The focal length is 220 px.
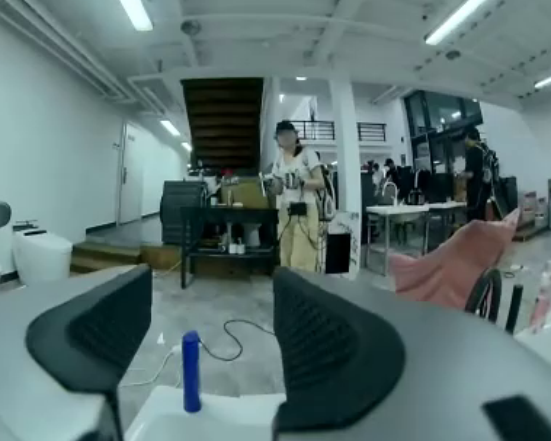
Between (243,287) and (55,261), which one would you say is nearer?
(55,261)

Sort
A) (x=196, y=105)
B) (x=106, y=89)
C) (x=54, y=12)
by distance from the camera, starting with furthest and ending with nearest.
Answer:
(x=196, y=105), (x=106, y=89), (x=54, y=12)

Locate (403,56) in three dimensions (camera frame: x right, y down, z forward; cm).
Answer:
(212.6, -225.2, 265.6)

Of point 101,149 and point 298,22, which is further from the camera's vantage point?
point 101,149

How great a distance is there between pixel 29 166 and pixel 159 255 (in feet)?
6.199

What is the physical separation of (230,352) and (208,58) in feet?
11.044

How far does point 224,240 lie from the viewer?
7.933ft

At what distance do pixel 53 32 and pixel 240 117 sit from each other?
10.203ft

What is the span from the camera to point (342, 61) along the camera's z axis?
8.961 feet

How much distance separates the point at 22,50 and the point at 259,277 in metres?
3.763

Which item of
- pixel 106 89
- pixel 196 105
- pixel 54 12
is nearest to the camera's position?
pixel 54 12

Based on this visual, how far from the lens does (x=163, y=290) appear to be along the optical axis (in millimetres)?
2099

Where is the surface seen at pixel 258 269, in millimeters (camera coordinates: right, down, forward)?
(-207, 630, 2885)

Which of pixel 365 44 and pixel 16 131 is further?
pixel 365 44

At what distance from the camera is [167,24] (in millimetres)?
1572

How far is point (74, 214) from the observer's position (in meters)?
2.219

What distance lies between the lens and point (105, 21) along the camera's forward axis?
4.031ft

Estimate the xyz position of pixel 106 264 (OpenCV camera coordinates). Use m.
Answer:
(-1.899, 0.639, 2.141)

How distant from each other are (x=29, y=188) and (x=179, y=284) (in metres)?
1.977

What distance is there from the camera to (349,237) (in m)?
2.512

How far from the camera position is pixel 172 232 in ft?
8.867

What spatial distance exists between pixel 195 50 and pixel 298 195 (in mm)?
2352

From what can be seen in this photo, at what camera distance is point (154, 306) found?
1.773 m
